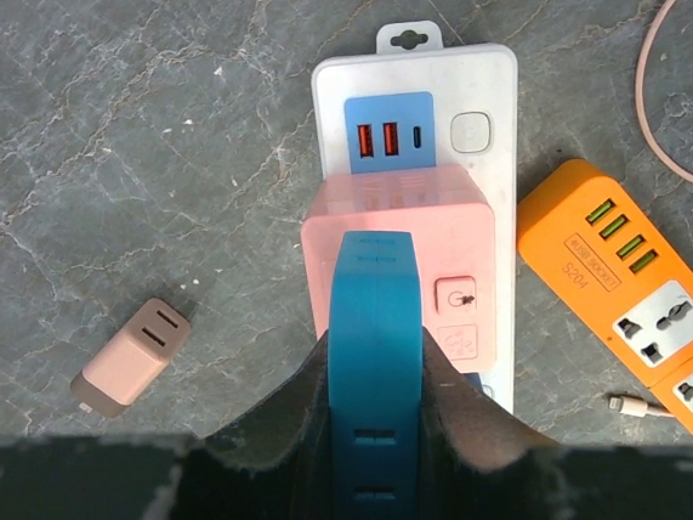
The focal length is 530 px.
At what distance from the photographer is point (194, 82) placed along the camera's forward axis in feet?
0.76

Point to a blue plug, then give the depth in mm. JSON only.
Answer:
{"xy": [375, 283], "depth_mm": 95}

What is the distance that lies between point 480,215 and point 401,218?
0.02 m

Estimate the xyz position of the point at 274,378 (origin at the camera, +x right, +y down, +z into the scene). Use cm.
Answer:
(-3.8, 6.4, 28.6)

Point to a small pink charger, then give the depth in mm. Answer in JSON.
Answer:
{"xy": [130, 359], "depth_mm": 238}

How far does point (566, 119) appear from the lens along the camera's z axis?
0.23m

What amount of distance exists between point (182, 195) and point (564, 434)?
0.24 meters

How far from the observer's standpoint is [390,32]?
21.4 centimetres

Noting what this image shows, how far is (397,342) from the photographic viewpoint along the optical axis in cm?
8.9

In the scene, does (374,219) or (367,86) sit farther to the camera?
(367,86)

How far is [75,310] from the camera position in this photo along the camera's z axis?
278mm

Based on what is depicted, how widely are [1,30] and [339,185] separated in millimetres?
161

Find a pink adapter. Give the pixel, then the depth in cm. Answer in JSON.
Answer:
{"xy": [443, 241], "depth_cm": 15.7}

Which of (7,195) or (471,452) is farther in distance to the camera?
(7,195)

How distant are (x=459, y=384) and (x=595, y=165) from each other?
0.16m

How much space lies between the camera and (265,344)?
0.913ft

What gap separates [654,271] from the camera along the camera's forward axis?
0.22m

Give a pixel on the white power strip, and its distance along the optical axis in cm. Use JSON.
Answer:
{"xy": [486, 83], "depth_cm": 19.5}

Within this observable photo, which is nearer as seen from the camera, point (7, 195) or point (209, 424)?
point (7, 195)

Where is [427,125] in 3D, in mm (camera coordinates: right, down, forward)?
(32, -52, 202)

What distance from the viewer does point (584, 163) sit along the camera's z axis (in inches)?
8.73
